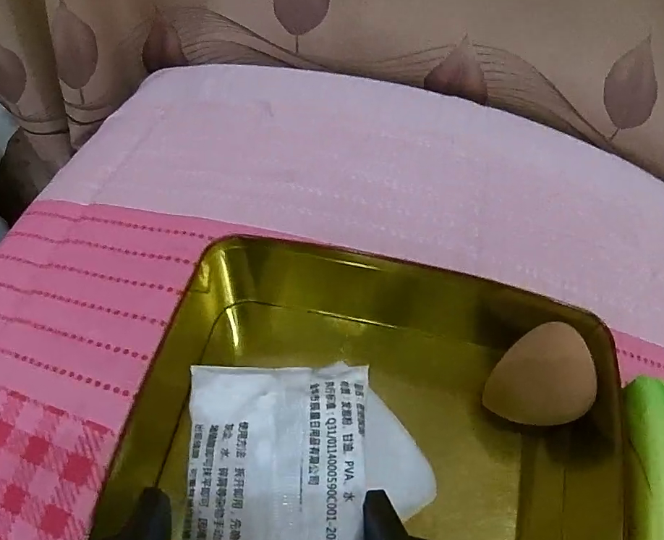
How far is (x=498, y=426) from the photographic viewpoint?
7.11 inches

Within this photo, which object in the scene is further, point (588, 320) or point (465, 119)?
point (465, 119)

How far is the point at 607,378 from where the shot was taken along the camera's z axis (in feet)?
0.496

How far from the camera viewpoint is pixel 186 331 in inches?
6.13

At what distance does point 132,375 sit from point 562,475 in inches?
8.02

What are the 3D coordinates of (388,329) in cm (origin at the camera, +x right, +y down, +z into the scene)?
(2.7, 2.7, 20.4)

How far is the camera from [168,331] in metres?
0.144

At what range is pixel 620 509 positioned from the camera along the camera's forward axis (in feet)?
0.380

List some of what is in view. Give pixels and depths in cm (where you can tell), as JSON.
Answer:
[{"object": "gold metal tray", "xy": [567, 530], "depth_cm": 14.2}, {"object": "white plastic sachet", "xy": [277, 530]}]

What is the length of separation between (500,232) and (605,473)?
0.514 ft

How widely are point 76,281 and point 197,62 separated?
11.46 inches

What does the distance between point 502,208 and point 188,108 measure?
24.8cm

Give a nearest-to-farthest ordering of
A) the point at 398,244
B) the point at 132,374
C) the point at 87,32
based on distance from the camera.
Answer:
the point at 132,374 < the point at 398,244 < the point at 87,32

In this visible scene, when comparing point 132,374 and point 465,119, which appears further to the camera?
point 465,119

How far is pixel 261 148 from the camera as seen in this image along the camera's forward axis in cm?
29.7

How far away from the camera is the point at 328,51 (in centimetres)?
37.8

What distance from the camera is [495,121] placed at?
34.4 centimetres

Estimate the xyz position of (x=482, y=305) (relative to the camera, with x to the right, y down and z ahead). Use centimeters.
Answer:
(6.3, 1.2, 17.8)
